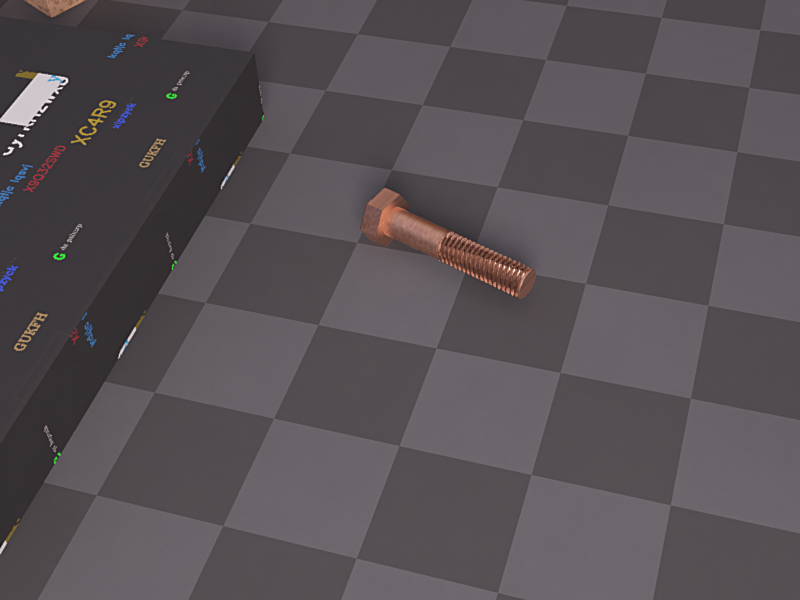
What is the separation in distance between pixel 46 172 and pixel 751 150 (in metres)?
0.184

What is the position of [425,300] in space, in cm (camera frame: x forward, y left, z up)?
(30.1, -0.6, 0.0)

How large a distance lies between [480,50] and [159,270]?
127mm

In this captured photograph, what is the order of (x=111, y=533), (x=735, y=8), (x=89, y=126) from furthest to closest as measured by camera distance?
(x=735, y=8), (x=89, y=126), (x=111, y=533)

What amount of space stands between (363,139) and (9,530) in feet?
0.478

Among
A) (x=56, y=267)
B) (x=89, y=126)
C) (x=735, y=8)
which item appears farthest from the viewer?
(x=735, y=8)

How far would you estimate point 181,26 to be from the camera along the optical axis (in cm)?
38.8

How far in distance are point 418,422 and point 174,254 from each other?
3.16 inches

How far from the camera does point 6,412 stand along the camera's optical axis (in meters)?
0.252

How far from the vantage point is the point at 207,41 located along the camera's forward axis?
15.03 inches

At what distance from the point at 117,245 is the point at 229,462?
0.188 ft

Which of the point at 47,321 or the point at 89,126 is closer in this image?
the point at 47,321

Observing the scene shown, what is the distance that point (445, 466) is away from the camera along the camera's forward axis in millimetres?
266

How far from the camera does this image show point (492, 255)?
0.297m

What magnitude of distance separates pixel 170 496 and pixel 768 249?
0.156 metres

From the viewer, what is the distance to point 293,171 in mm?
337

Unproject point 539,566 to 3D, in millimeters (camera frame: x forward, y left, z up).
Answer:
(248, -28, -53)

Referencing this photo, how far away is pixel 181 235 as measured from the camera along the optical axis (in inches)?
12.31

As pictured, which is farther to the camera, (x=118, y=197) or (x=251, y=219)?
(x=251, y=219)

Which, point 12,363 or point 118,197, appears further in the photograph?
point 118,197

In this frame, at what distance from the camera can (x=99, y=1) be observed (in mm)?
400

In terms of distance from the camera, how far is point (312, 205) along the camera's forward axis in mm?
327

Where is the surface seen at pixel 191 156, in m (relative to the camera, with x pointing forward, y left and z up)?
(0.310, 0.052, 0.036)
